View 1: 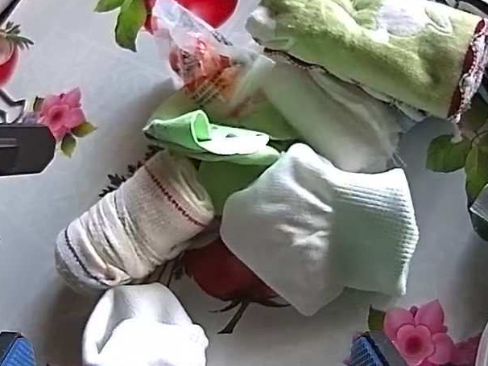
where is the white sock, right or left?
Left
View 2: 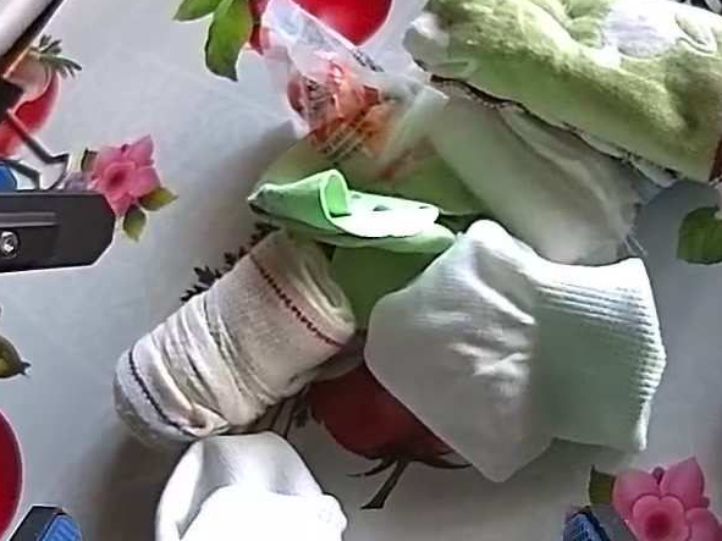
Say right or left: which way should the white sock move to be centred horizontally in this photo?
Right
